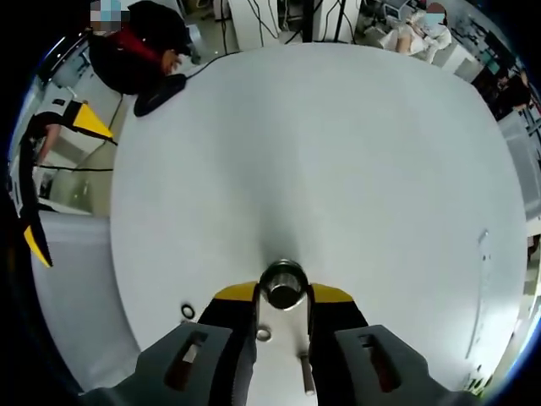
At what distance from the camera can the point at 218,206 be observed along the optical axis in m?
0.181

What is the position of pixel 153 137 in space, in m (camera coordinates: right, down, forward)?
(-0.188, -0.106, 0.211)

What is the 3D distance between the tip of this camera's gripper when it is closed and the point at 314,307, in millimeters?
50

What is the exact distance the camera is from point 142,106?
0.209 meters

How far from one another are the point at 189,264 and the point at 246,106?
0.203 metres

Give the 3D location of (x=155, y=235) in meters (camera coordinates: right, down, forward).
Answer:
(-0.146, 0.034, 0.179)

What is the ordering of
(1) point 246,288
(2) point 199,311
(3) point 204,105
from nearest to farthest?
(1) point 246,288 → (2) point 199,311 → (3) point 204,105

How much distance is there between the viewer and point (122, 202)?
19.4cm

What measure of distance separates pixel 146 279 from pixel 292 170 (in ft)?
0.731

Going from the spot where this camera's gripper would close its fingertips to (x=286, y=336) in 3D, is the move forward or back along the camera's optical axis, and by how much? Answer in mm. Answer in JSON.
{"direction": "forward", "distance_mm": 23}

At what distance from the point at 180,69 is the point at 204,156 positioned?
25.4cm

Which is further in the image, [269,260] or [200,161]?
[200,161]

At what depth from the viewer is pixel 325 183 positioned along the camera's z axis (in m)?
0.179

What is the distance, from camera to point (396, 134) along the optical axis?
0.187 meters

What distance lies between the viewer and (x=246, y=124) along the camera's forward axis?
0.200 metres

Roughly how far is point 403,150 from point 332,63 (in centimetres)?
18.6

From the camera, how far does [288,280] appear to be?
11.4 centimetres

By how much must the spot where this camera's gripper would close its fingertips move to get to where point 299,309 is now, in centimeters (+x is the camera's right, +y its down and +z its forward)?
(1.8, 3.8, 2.9)

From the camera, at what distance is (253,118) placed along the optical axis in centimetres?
20.1

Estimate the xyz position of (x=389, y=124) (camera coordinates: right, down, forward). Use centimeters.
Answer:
(15.3, -11.2, 19.1)

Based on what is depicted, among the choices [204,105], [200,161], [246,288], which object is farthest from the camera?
[204,105]

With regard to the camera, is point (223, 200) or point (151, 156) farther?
point (151, 156)

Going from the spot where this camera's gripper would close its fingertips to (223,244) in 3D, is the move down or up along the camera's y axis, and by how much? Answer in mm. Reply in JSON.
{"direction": "up", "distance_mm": 24}

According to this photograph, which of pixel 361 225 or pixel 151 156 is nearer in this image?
pixel 361 225

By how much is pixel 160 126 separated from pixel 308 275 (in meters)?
0.288

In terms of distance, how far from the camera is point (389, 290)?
0.494ft

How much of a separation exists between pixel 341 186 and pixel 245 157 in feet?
0.354
